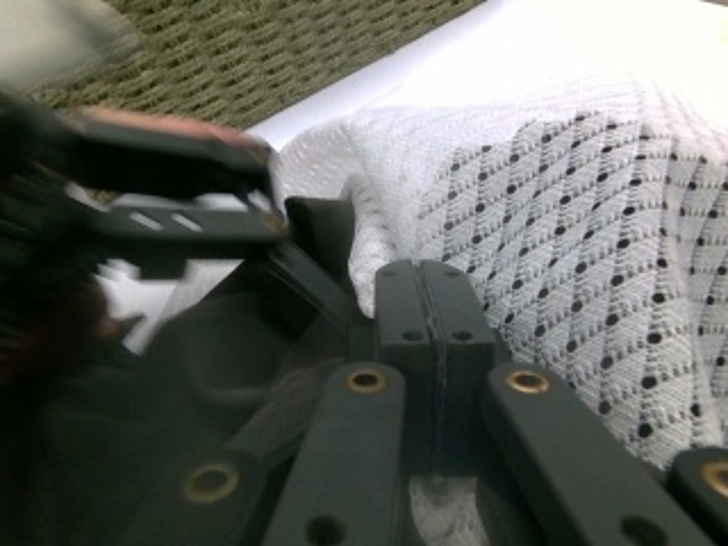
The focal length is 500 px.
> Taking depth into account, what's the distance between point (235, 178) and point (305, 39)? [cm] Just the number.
22.2
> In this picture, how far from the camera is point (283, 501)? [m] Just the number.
0.051
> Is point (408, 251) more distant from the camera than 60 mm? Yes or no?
yes
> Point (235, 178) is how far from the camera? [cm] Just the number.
15.9
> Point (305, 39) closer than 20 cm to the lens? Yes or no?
no
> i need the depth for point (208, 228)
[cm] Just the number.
14.0
